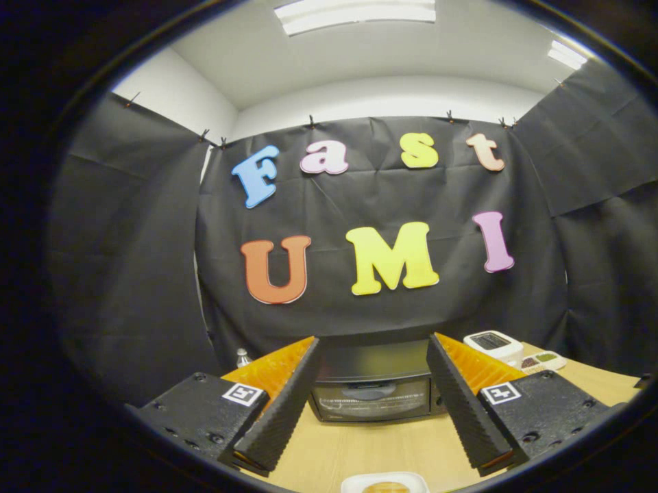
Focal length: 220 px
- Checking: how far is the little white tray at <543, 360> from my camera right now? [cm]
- The depth is 36.1 centimeters.
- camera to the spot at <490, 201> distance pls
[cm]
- About 83.3 centimeters.
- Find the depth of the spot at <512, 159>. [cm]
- It's about 85.6 centimeters away.
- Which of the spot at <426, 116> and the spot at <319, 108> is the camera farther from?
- Looks like the spot at <319, 108>.
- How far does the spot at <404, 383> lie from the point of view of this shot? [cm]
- The spot at <404, 383> sits about 34.3 centimeters away.
